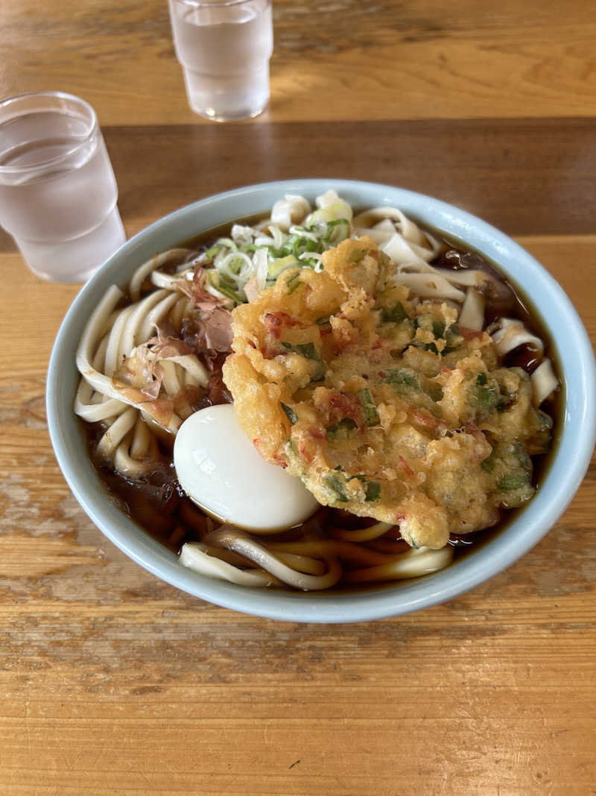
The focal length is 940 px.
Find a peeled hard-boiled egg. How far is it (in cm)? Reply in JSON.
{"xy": [236, 475], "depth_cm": 33.5}
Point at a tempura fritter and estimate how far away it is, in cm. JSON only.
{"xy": [383, 400], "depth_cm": 33.0}
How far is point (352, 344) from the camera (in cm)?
34.6
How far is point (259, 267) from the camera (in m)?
0.39
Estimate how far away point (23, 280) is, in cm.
43.3
